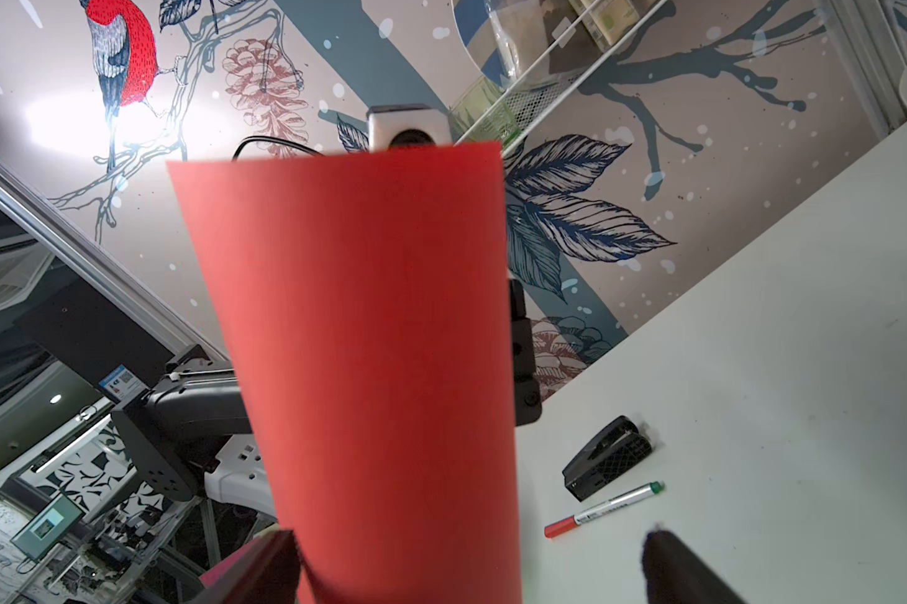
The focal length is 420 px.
Euclidean distance, fingertips → the marker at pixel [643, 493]?
=> 40.6 centimetres
How far is the red paper sheet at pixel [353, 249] displaced sideways from the gripper fingers?
=> Left 1.9 centimetres
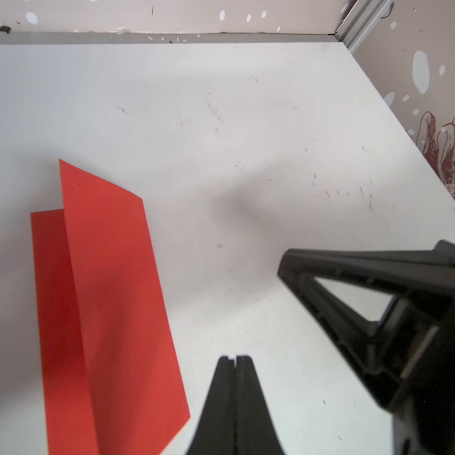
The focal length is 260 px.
Euclidean distance, fingertips → the red paper strip at pixel [69, 418]?
=> 11.5 centimetres
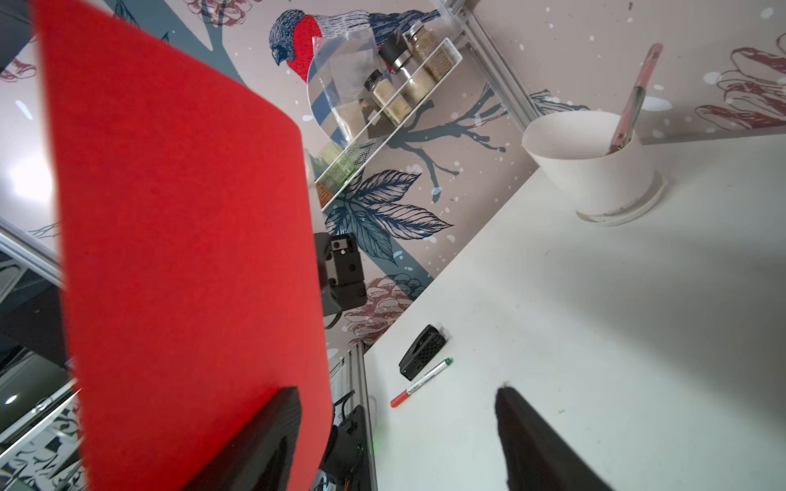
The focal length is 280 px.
Euclidean distance, fingertips → the marker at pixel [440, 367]?
=> 43.7 centimetres
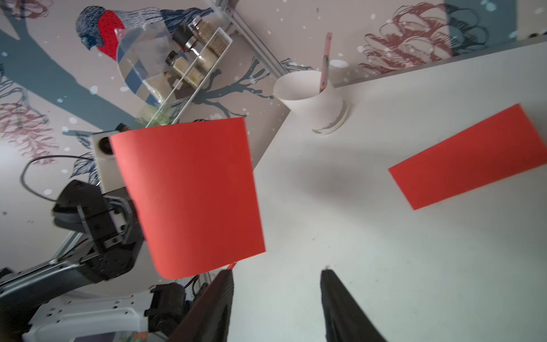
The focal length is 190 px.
Euclidean distance, fingertips → the red paper sheet at pixel [498, 148]?
=> 30.9 centimetres
